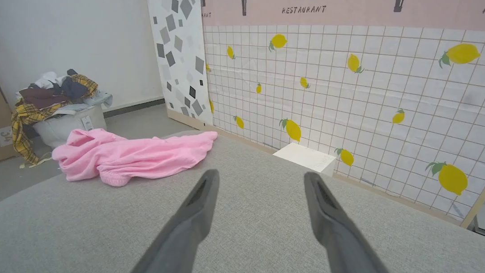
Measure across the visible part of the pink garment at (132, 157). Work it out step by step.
Real size ≈ 28.4 cm
Opposite edges: (52, 156), (201, 159)
Size in pixels = √((201 - 52)² + (159 - 156)²) = 149 px
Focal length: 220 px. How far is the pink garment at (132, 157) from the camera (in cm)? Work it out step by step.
Depth = focal length × real size / size in pixels = 220 × 28.4 / 149 = 41.9 cm
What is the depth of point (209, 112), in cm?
138.6
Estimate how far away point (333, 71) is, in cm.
81.2
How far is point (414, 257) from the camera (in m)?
0.26
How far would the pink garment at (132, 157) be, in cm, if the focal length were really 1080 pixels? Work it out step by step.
Depth = focal length × real size / size in pixels = 1080 × 28.4 / 149 = 205.9 cm
